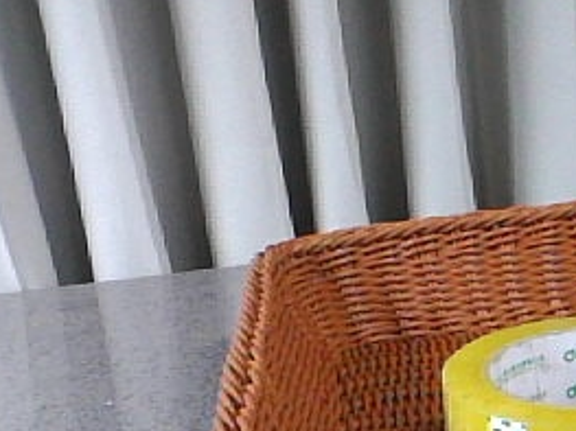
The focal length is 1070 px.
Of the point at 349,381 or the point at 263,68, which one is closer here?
the point at 349,381

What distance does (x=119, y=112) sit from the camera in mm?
762

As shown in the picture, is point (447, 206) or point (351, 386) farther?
point (447, 206)

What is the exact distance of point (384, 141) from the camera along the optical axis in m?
0.795

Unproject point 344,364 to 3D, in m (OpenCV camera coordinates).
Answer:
(0.028, 0.074, 0.530)

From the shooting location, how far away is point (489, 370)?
0.366m

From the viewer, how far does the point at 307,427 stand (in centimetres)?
40.5

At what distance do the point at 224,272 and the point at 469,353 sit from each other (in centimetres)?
39.3

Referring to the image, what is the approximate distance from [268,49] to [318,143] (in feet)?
0.244

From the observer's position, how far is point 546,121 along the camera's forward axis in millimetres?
761

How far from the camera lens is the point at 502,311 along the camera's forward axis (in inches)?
21.59

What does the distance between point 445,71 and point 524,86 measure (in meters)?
0.059

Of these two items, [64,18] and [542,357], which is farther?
[64,18]

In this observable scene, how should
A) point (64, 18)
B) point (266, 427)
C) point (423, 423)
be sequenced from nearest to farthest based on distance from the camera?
point (266, 427) < point (423, 423) < point (64, 18)

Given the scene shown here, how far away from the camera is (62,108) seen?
77.4cm

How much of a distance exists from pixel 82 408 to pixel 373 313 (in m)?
0.154

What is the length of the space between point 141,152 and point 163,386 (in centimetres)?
25.1

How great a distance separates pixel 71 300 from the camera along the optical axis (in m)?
0.738

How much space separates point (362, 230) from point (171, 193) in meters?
0.268

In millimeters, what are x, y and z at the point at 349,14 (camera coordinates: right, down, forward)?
(43, -141, 761)

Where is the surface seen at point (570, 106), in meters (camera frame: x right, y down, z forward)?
(0.200, -0.078, 0.753)

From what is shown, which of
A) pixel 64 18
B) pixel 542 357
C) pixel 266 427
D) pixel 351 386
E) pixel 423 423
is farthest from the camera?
pixel 64 18

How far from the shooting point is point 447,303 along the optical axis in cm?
55.2
